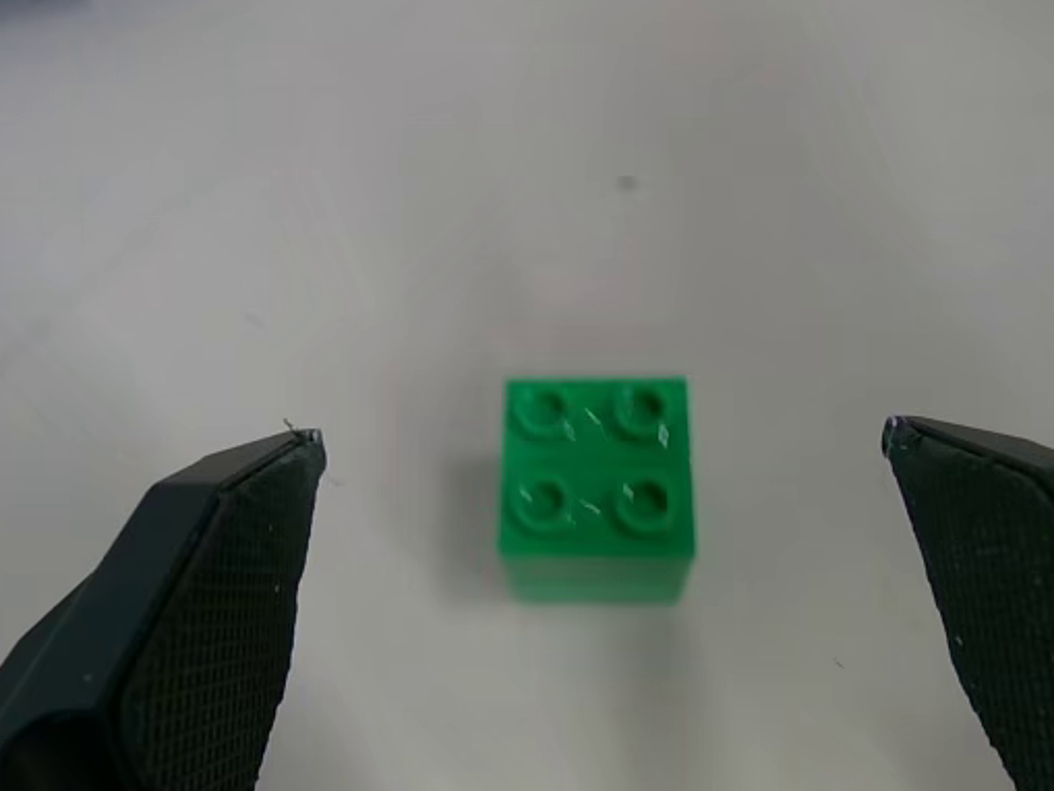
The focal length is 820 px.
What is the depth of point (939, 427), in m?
0.095
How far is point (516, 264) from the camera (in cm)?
19.0
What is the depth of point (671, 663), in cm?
14.9
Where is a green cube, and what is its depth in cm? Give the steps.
Location: (595, 489)
Endpoints: (502, 489), (692, 489)
Size in pixels = 692 − 502 = 190 px
Real size ≈ 3.1 cm
Depth = focal length × real size ÷ size in pixels = 820 × 3.1 ÷ 190 = 13.4 cm
